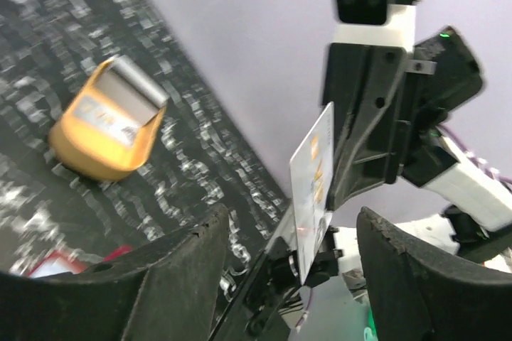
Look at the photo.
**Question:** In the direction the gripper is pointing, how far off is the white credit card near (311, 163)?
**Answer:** Roughly 0.4in ahead of the tips.

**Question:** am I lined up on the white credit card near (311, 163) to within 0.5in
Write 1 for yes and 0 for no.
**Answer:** 0

